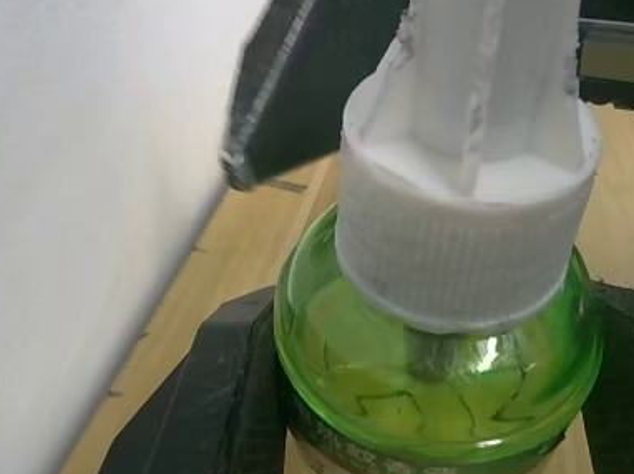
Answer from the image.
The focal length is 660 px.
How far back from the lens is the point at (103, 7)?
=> 262 mm
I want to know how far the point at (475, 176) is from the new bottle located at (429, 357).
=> 21 mm
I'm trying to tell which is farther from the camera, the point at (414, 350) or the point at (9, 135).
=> The point at (9, 135)
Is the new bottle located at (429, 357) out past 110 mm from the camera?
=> No
